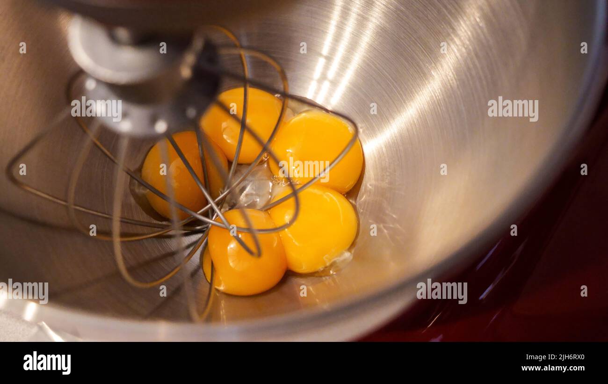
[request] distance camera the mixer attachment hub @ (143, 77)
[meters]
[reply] The camera is 0.168 meters from the mixer attachment hub @ (143, 77).
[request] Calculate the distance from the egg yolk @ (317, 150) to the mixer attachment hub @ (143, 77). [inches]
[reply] It comes to 4.3 inches.
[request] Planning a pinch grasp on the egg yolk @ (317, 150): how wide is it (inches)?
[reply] About 1.5 inches.
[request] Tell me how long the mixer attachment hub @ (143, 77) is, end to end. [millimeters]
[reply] It measures roughly 40 millimeters.
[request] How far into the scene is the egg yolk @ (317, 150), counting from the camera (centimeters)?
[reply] It's 26.6 centimeters away.
